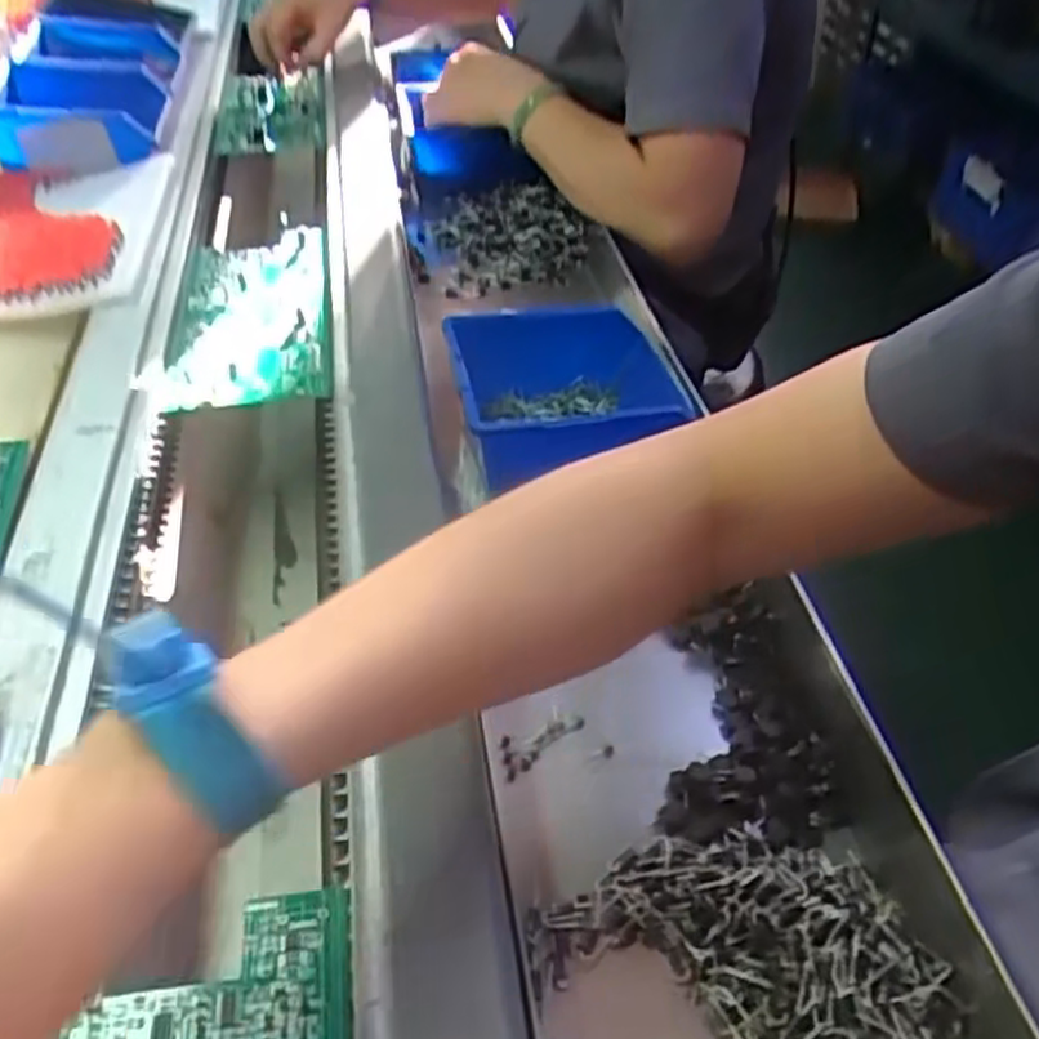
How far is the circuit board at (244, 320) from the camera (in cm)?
63.3
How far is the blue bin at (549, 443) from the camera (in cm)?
57.4
